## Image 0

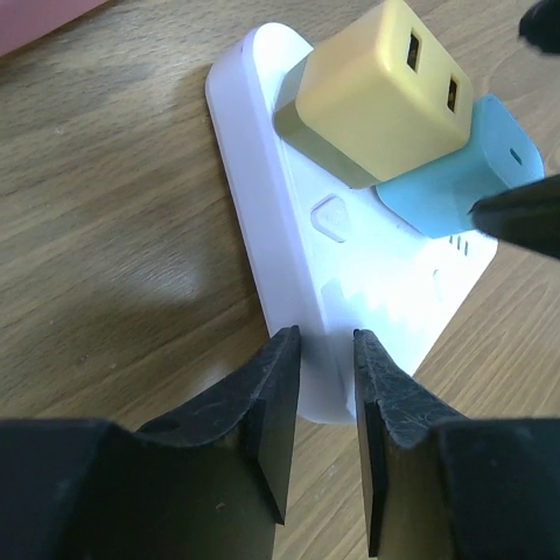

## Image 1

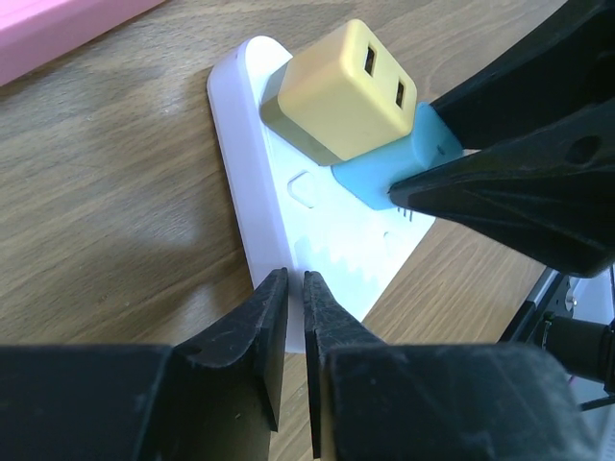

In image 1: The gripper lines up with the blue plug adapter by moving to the right.
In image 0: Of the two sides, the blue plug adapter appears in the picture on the right.
